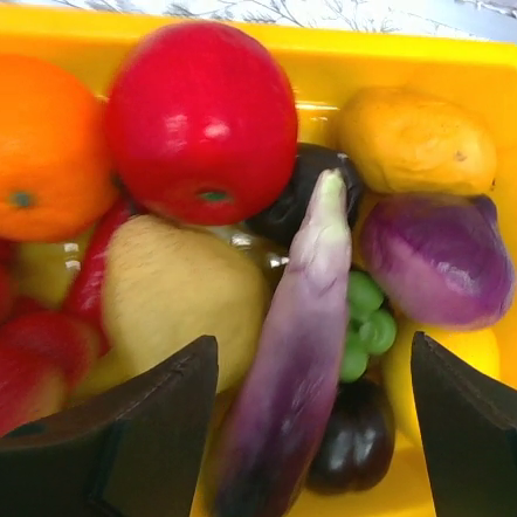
Prompt: If the photo is flipped horizontally, on which side of the yellow-green fruit at (179, 285) would the yellow fake fruit at (409, 140) appear: right or left?
Options: left | right
Response: left

Prompt: Moving your eyes upward from the bottom of the picture, which do you hit first: the yellow-green fruit at (179, 285) or the yellow fake fruit at (409, 140)?
Options: the yellow fake fruit | the yellow-green fruit
Response: the yellow-green fruit

Prompt: To touch the yellow fake fruit at (409, 140) and then the yellow-green fruit at (179, 285), should the gripper travel to the right or left?
Options: right | left
Response: left

